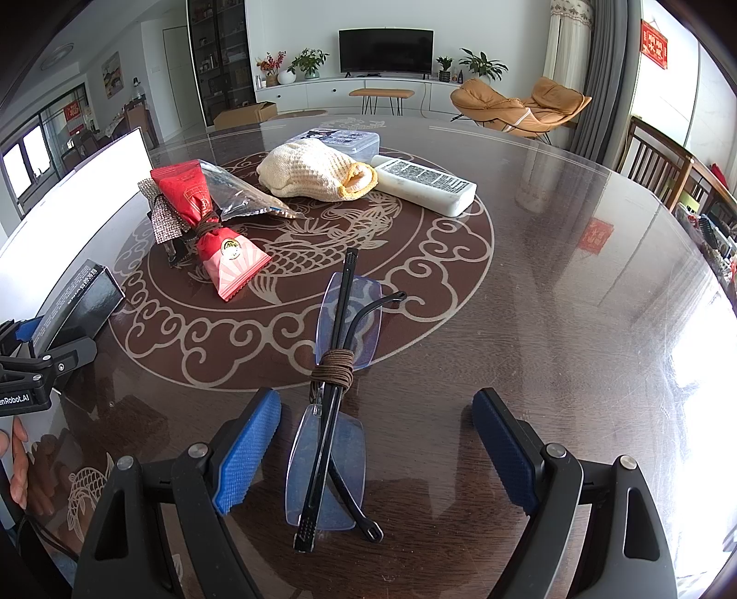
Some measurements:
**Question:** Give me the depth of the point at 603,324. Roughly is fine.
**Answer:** about 149 millimeters

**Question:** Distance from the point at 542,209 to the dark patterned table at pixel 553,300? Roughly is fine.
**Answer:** about 132 millimeters

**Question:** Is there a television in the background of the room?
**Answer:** Yes, a television stands on a white cabinet in the background.

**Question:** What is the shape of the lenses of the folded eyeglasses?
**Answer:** The lenses are roughly rectangular with rounded corners.

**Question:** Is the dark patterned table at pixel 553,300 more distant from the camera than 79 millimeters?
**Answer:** yes

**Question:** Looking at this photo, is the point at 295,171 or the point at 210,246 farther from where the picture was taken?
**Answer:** the point at 295,171

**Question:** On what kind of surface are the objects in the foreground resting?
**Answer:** They are resting on a glossy, dark brown tabletop with a decorative pattern.

